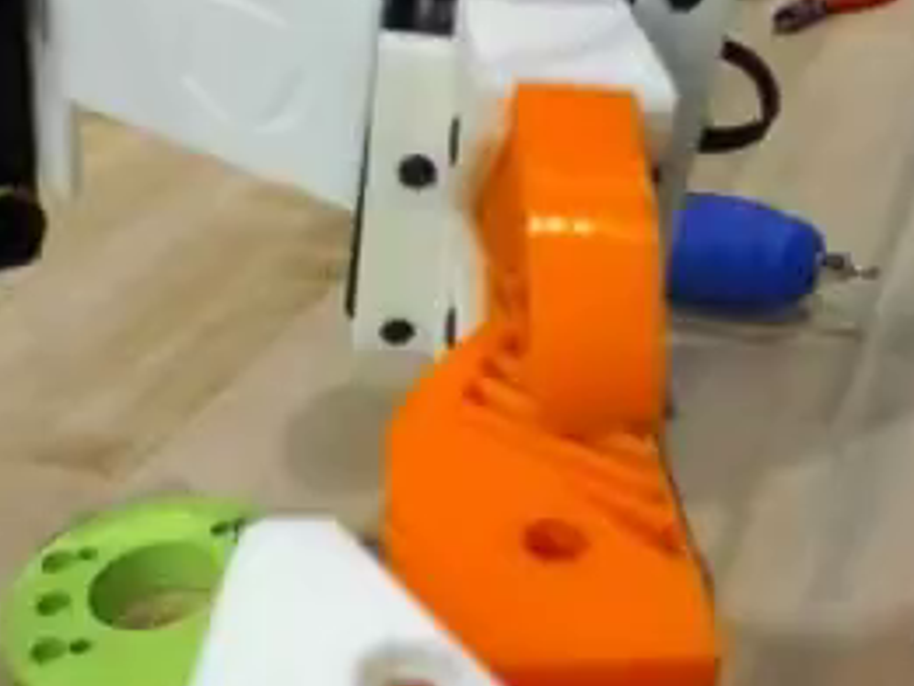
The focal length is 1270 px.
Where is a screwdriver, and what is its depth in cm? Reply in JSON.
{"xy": [751, 260], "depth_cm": 50.9}
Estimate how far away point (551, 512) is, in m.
0.16
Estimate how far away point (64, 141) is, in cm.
30.5
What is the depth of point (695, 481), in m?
0.45
